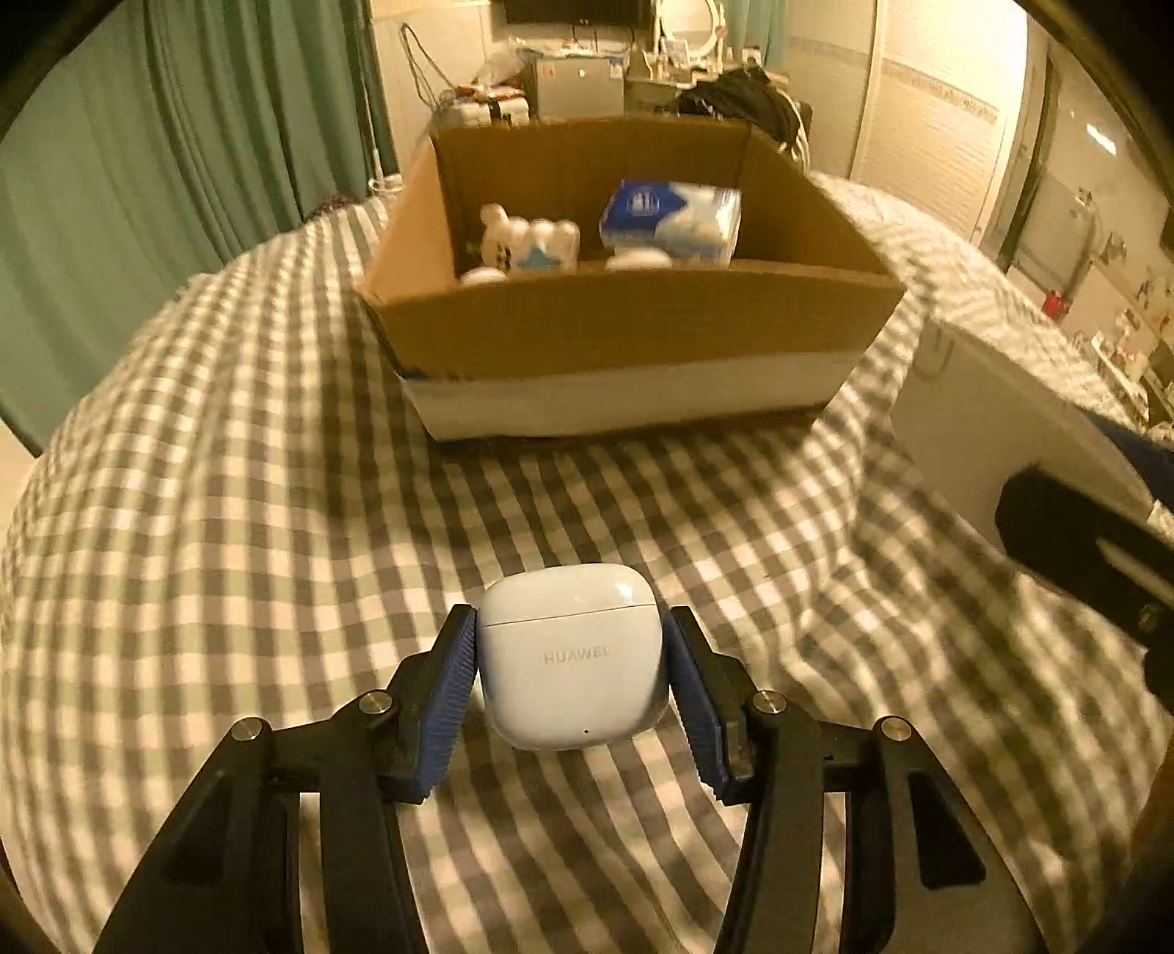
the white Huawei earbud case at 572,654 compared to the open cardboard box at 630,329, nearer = the white Huawei earbud case
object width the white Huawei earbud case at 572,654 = 4.3 cm
